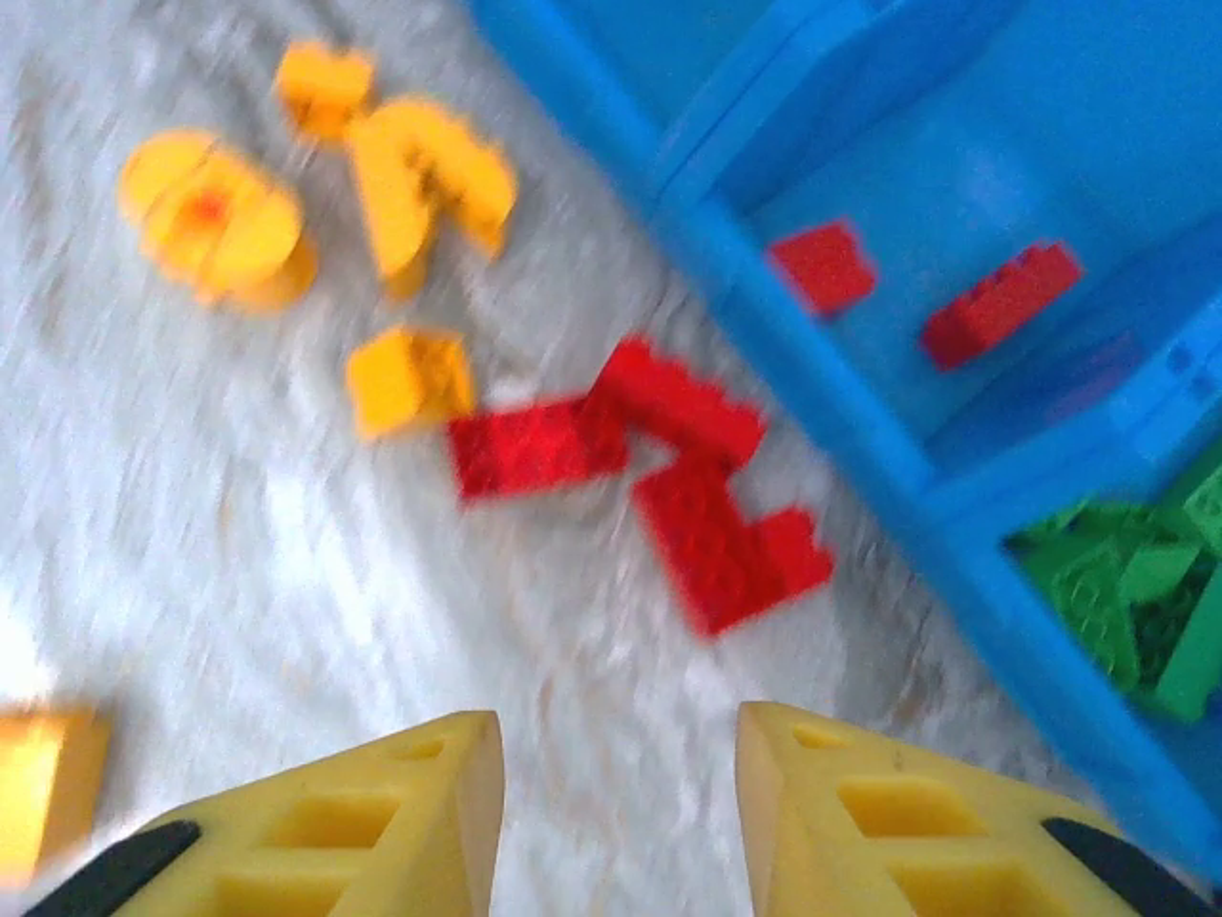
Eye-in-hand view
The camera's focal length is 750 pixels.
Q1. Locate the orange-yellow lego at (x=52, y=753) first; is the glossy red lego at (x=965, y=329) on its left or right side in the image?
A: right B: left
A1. A

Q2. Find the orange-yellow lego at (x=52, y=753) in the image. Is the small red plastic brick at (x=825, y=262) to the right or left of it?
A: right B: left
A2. A

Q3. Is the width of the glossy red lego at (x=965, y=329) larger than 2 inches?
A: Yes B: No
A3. B

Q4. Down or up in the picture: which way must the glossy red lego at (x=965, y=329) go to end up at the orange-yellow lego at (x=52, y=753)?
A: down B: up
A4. A

